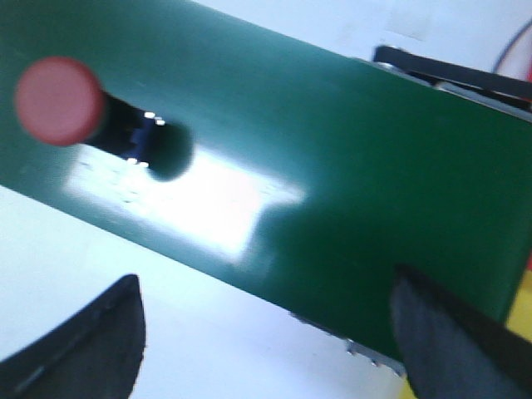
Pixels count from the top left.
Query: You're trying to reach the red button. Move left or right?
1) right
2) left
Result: 2)
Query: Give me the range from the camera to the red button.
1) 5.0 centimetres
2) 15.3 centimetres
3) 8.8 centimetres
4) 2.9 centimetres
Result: 2)
